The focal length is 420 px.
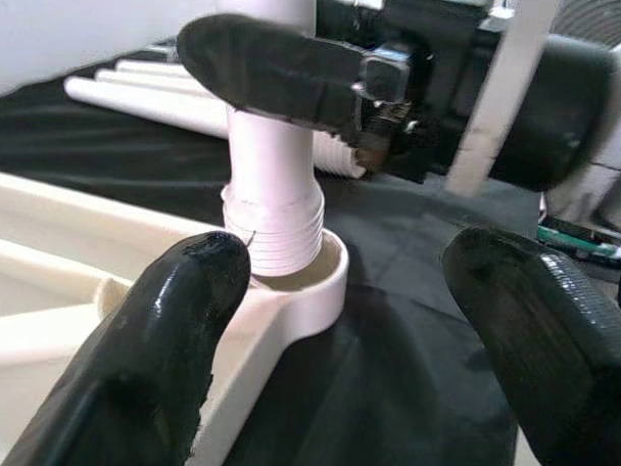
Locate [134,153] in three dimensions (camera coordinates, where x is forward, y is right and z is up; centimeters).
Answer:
(36.0, -15.3, 6.9)

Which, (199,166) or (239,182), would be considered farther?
(199,166)

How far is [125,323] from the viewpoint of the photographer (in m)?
0.062

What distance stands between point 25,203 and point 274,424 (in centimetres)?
21.1

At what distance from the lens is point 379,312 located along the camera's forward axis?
0.763ft

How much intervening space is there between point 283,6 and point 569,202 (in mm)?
103

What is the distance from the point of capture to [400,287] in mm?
249

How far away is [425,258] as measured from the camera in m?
0.272

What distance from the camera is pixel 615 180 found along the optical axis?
0.110 meters

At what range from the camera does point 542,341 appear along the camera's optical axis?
2.57 inches

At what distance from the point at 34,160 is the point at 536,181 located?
387 millimetres

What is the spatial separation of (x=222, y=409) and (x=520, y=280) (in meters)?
0.126

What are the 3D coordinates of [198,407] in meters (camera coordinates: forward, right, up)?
(0.071, -0.019, -0.030)

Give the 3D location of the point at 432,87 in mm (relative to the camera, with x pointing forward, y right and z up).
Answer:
(115, 34, 41)

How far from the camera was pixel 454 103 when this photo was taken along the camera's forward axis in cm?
11.4

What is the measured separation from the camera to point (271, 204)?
188mm

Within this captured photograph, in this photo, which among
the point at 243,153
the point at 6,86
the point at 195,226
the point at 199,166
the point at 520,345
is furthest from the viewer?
the point at 6,86

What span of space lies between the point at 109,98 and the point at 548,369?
488 millimetres

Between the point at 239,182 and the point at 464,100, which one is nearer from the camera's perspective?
the point at 464,100

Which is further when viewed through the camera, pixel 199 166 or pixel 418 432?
pixel 199 166

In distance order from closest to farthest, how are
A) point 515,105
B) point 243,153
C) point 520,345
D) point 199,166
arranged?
1. point 520,345
2. point 515,105
3. point 243,153
4. point 199,166

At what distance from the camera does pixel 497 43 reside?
4.14 inches

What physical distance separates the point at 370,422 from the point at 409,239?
5.48 inches
